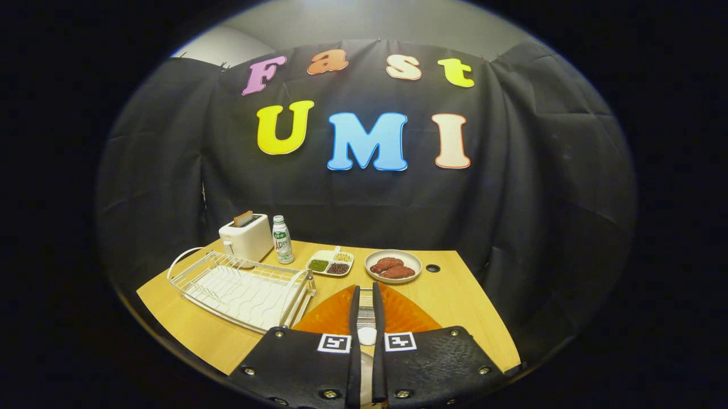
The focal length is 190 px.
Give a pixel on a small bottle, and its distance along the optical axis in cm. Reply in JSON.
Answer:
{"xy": [281, 240], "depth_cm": 58.2}

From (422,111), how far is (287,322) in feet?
3.21

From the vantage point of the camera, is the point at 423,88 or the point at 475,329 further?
the point at 423,88

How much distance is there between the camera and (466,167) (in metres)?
0.73

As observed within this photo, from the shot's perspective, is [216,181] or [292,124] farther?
[216,181]

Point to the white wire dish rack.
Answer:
(244, 289)

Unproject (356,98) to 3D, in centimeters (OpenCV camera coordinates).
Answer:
(-5.6, -58.2, 68.5)

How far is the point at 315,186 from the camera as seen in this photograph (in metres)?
0.80

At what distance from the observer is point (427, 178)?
2.514 ft

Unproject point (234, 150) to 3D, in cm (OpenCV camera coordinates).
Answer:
(-70.4, -37.2, 73.8)

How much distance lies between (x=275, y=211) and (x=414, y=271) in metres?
0.70

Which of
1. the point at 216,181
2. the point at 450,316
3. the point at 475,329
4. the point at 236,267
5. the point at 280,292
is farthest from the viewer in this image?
the point at 216,181

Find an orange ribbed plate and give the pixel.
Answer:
(405, 316)

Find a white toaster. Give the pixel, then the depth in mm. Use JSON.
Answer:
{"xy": [245, 237], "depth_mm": 511}

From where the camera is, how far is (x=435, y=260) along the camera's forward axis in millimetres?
686

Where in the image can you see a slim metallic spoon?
(367, 311)

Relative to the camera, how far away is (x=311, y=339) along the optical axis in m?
0.06

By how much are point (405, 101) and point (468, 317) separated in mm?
945

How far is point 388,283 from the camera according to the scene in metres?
0.53

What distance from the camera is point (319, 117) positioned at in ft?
2.34

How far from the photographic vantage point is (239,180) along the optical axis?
783mm

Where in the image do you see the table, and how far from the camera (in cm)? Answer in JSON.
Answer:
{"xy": [460, 301], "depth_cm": 42.6}

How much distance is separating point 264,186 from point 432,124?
0.85 meters
